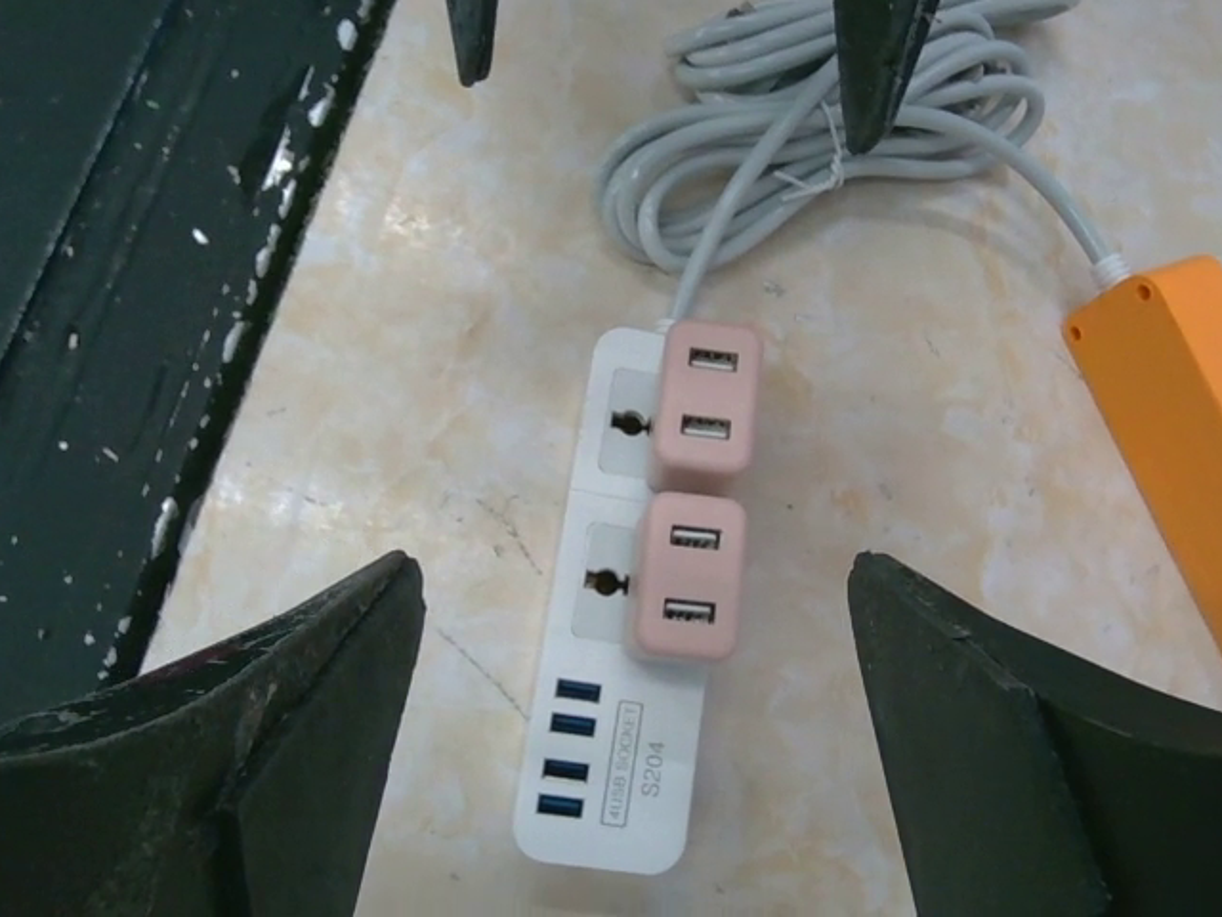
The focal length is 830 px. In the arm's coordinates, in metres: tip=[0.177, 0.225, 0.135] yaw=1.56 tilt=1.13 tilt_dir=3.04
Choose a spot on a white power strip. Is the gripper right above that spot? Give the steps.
White power strip: at (613, 725)
Spot straight below the gripper: (586, 617)
Offset right in the picture ≈ 0.008 m
Offset up in the picture ≈ -0.030 m
Picture right, in the arm's axes = (cos(yaw), sin(yaw)) = (cos(1.56), sin(1.56)) = (0.011, 1.000)
Picture up, in the arm's axes = (-sin(yaw), cos(yaw)) = (-1.000, 0.011)
Move = offset right · picture right + offset up · picture up = 0.008 · (0.011, 1.000) + (-0.030) · (-1.000, 0.011) = (0.030, 0.008) m
New position = tip + move = (0.177, 0.225) + (0.030, 0.008) = (0.207, 0.233) m
Distance to move = √(0.030² + 0.008²) = 0.031 m
Lined up (within 0.02 m)? 0.031 ≥ 0.02, so no
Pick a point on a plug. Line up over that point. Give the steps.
Plug: at (694, 526)
Spot straight below the gripper: (586, 617)
Offset right in the picture ≈ 0.021 m
Offset up in the picture ≈ 0.019 m
Picture right, in the arm's axes = (cos(yaw), sin(yaw)) = (cos(1.56), sin(1.56)) = (0.011, 1.000)
Picture up, in the arm's axes = (-sin(yaw), cos(yaw)) = (-1.000, 0.011)
Move = offset right · picture right + offset up · picture up = 0.021 · (0.011, 1.000) + 0.019 · (-1.000, 0.011) = (-0.019, 0.021) m
New position = tip + move = (0.177, 0.225) + (-0.019, 0.021) = (0.158, 0.246) m
Distance to move = √((-0.019)² + 0.021²) = 0.028 m
Already lined up (within 0.02 m)? 0.028 ≥ 0.02, so no
